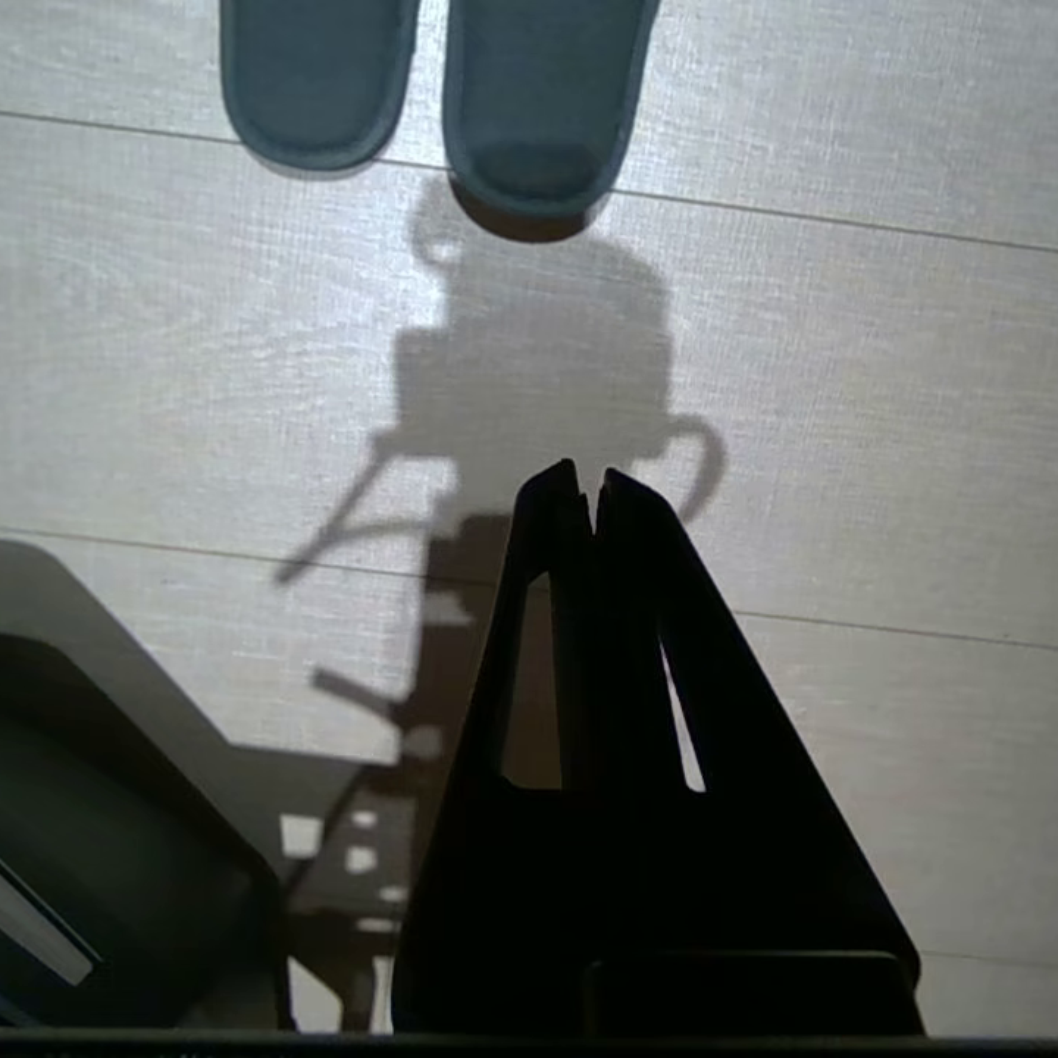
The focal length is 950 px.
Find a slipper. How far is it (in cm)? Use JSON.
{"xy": [313, 53], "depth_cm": 40.3}
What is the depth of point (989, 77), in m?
0.419
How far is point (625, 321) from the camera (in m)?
0.447
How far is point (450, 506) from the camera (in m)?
0.472
